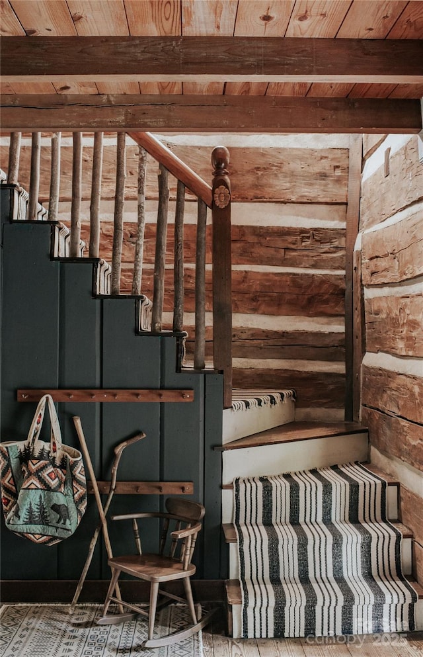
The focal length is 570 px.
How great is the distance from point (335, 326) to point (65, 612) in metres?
2.54

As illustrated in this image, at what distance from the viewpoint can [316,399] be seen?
13.6 feet

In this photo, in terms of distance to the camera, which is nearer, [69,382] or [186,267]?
[69,382]

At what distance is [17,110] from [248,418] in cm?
202

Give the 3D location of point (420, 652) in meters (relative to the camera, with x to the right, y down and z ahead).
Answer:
(0.93, 1.44, 2.52)

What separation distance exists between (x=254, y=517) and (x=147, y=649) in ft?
2.72

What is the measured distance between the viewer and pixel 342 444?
3.51 m

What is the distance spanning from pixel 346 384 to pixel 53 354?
2144 mm

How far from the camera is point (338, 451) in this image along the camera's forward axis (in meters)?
3.48

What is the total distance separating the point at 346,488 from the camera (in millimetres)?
3039

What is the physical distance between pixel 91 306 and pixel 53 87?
1.10 metres

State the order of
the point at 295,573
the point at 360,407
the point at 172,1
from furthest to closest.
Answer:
the point at 360,407 > the point at 295,573 > the point at 172,1

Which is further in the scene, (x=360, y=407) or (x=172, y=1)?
(x=360, y=407)

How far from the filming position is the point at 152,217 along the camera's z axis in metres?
4.08

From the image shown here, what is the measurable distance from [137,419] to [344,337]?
5.89 feet

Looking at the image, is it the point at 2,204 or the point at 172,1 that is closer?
the point at 172,1

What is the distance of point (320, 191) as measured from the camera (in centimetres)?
414

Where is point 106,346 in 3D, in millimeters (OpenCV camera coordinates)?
(-569, 97, 3070)

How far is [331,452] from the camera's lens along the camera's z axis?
3.44 meters

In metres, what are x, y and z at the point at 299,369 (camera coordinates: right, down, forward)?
(0.64, 0.30, 4.16)

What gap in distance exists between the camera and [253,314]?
13.5 ft

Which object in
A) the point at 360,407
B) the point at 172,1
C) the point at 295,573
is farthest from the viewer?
the point at 360,407

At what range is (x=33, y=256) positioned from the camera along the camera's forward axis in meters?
3.05
